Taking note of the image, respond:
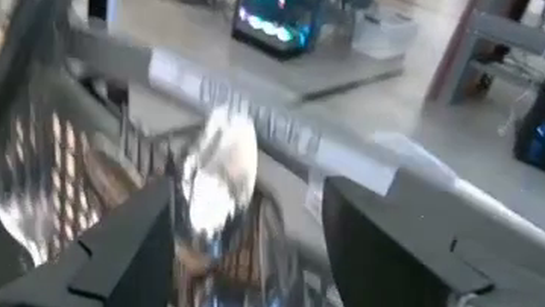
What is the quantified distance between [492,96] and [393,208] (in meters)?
3.269

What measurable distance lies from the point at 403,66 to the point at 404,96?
50.7 cm

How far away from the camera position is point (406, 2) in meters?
4.189

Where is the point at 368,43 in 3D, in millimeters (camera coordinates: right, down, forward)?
(610, -718, 3299)

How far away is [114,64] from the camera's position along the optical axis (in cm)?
20.1

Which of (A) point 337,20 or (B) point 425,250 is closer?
(B) point 425,250

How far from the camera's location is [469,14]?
265.6cm

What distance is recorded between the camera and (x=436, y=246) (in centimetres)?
7.9

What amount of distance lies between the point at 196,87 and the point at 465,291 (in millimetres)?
136

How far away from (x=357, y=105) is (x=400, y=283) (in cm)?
260.4

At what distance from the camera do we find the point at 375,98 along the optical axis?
278.1cm

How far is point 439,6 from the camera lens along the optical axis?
4.350 meters

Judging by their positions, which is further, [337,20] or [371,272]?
[337,20]

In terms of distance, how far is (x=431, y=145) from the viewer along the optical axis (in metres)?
2.429

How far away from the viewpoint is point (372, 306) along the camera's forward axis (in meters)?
0.088

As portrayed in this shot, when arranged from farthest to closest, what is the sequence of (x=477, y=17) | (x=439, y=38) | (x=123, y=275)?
(x=439, y=38), (x=477, y=17), (x=123, y=275)

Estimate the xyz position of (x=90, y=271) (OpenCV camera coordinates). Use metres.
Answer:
(-0.024, 0.016, 0.064)

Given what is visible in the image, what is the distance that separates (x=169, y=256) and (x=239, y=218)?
0.252 feet

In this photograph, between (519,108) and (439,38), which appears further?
(439,38)

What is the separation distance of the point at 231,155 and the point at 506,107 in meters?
3.152

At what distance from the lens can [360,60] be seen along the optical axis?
3214mm

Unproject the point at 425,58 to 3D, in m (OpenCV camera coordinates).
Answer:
(1.012, -0.640, 3.452)

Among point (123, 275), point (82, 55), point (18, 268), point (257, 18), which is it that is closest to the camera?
point (123, 275)
